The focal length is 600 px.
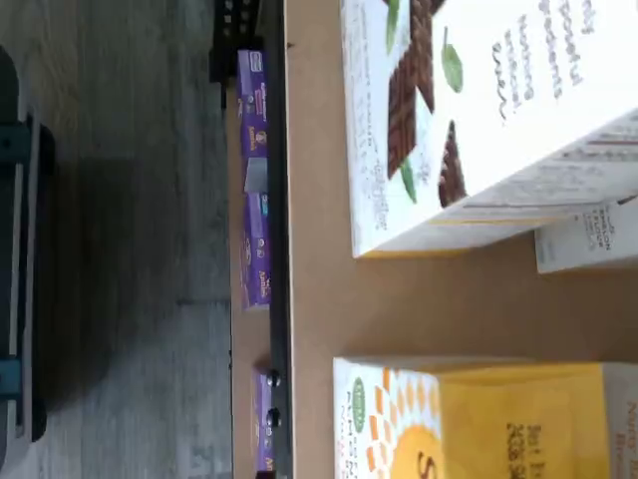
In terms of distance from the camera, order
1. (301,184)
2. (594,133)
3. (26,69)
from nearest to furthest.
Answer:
(594,133) → (301,184) → (26,69)

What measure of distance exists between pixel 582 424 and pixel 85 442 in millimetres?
915

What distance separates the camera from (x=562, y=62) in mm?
115

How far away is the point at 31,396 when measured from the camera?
683 millimetres

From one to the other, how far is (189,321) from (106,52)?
0.48m

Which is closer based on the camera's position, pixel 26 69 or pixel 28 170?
pixel 28 170

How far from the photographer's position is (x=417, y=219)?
0.644 feet

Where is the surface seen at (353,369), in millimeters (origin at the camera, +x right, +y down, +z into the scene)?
(10, 46, 231)

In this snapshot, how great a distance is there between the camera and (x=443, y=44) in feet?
0.55

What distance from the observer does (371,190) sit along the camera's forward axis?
9.71 inches

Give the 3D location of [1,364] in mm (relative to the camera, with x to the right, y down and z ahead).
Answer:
(-312, 109, 579)

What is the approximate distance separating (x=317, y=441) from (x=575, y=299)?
0.478 feet

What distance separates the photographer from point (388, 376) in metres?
0.18

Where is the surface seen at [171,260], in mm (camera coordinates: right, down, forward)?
(-256, 17, 988)

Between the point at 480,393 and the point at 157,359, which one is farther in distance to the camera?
the point at 157,359

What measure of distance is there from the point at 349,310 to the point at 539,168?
0.16m

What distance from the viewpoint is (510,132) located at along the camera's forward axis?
0.442 ft

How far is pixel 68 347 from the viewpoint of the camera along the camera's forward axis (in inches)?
36.75

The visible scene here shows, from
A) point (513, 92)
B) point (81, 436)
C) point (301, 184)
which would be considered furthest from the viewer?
point (81, 436)

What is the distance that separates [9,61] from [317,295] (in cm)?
55.8

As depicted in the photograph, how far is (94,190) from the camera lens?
0.98 meters

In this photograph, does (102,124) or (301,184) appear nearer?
(301,184)

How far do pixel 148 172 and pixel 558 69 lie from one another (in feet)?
3.14
